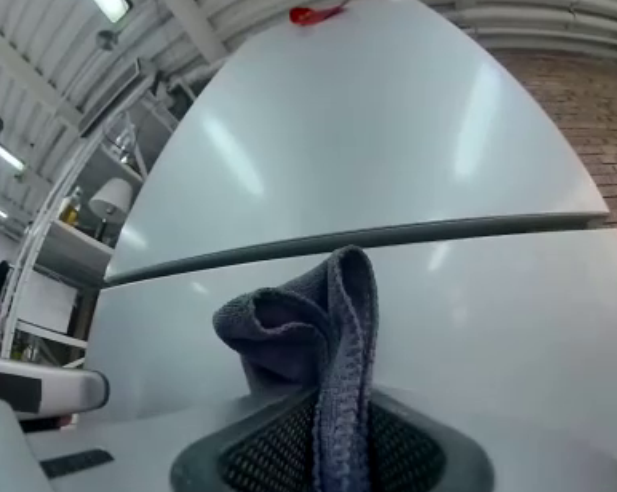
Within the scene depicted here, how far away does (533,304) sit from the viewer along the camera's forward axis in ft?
0.32

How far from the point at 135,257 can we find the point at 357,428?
28.5 cm

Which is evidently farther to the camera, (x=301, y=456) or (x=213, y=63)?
(x=213, y=63)

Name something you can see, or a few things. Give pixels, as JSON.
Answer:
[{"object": "cloth", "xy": [326, 363]}]

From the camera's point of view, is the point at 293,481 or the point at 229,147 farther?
the point at 229,147

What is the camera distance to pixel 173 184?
296mm

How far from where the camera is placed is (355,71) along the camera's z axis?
0.28 metres

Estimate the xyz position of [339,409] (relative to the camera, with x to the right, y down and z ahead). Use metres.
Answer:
(0.011, 0.061, 0.079)

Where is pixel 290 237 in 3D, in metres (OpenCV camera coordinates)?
(-0.013, -0.006, 0.173)

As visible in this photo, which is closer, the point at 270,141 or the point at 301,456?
the point at 301,456

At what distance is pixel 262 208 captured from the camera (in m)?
0.20

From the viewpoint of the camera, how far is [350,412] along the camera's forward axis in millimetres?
78

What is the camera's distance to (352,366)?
89mm

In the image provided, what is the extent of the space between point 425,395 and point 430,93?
0.26 metres

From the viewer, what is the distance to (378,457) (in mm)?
69

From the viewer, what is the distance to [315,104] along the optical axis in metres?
0.26

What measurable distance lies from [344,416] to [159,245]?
0.24 metres

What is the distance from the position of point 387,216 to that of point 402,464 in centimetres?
13.4
